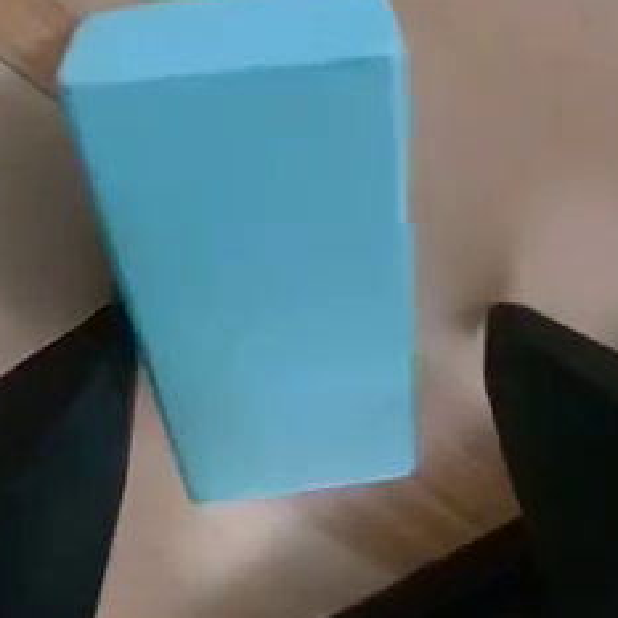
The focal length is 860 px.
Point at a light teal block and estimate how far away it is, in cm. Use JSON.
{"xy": [255, 232], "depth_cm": 8.7}
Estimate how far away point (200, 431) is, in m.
0.105
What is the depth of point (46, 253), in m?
0.104
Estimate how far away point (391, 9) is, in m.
0.080
